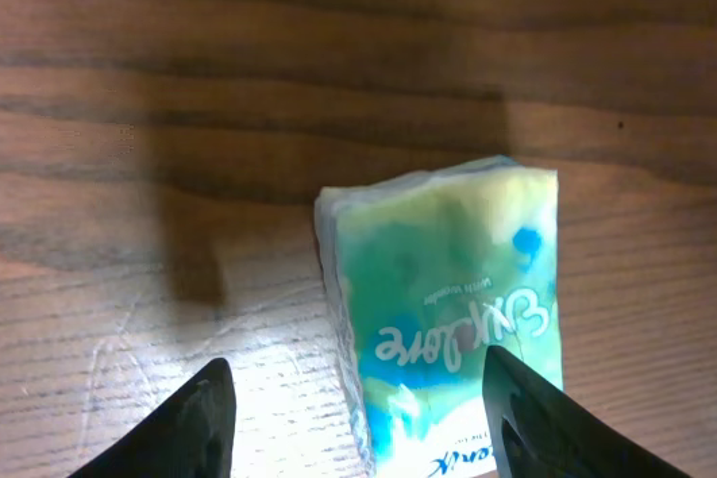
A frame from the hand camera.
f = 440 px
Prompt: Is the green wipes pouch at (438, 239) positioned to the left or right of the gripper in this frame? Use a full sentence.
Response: In the photo, the green wipes pouch at (438, 239) is found to the right of the gripper.

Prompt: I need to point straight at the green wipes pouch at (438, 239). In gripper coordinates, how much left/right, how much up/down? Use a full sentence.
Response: To line the gripper up with the green wipes pouch at (438, 239) in its own frame, it should move 20mm right and 29mm up.

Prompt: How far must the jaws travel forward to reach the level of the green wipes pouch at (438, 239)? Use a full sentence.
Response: Only counting the approach direction, the green wipes pouch at (438, 239) is forward of the fingertip plane by 17mm.

